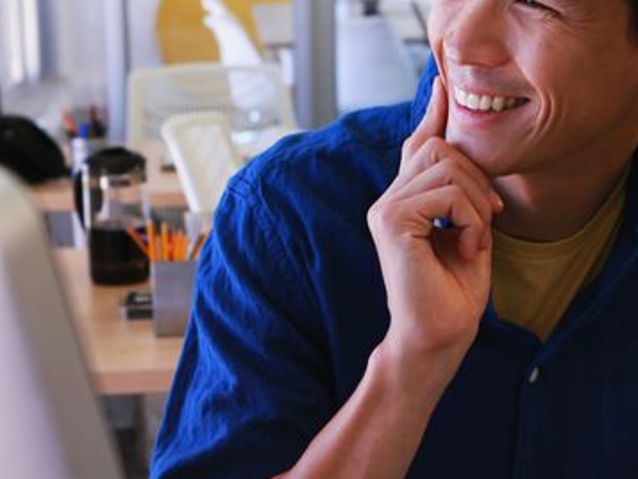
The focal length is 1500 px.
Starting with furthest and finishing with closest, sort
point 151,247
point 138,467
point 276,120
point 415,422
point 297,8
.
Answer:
point 297,8, point 276,120, point 138,467, point 151,247, point 415,422

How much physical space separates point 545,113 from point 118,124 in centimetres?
461

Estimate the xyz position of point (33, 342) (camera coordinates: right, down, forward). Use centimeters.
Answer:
(-7, 3, 38)

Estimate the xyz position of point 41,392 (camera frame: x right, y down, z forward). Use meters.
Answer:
(-0.07, 0.04, 0.39)

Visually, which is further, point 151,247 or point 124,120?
point 124,120

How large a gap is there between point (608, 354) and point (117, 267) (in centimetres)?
137

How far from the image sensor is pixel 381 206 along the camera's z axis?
1.25m

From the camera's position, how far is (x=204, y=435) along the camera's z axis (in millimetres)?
1268

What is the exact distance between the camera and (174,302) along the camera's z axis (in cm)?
223

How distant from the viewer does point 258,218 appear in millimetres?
1310

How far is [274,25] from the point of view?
571cm

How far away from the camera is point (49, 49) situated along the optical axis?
19.5 feet

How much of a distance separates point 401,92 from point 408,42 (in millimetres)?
196

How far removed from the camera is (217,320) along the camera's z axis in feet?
4.25

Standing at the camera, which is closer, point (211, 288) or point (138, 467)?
point (211, 288)

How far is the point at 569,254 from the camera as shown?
1.40 metres

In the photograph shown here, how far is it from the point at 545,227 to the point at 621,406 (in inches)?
7.0

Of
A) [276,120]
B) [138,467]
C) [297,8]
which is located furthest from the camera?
[297,8]

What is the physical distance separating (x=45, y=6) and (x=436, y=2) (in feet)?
15.4

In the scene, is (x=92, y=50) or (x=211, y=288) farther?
(x=92, y=50)

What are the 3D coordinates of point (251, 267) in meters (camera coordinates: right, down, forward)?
(-0.06, 0.02, 1.30)

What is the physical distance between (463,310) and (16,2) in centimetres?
537

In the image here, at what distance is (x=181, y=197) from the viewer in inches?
134
